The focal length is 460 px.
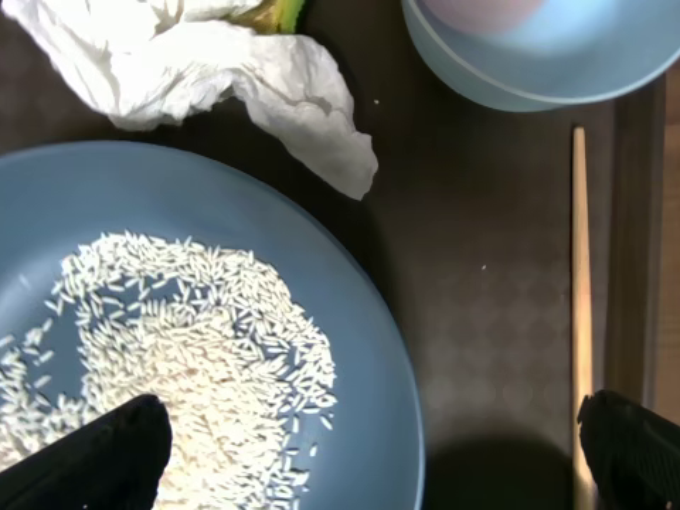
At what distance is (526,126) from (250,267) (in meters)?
0.133

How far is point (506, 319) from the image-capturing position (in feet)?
0.641

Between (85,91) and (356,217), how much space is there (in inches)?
4.42

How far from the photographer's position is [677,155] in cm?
19.6

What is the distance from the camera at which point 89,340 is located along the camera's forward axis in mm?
191

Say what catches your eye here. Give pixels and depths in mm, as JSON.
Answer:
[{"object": "dark brown serving tray", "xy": [483, 284], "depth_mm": 196}, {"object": "large dark blue round dish", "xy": [0, 242], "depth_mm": 175}, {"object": "thin wooden stick", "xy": [578, 284], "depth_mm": 195}]

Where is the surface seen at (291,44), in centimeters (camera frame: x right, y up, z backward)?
(-1.7, 7.6, -16.8)

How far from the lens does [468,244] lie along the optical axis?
196mm

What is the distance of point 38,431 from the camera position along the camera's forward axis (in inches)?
7.48

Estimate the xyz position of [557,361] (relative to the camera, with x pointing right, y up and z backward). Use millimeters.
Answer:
(96, -47, -195)

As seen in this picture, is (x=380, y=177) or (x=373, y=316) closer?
(x=373, y=316)

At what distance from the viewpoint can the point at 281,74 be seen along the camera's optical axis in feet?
0.561

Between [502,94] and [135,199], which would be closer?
[502,94]

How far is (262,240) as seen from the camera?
18.0 centimetres

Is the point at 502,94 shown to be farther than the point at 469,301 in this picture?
No

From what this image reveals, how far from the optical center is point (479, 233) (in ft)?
0.643

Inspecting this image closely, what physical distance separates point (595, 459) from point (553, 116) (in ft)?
0.517

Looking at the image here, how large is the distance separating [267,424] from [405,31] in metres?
0.176
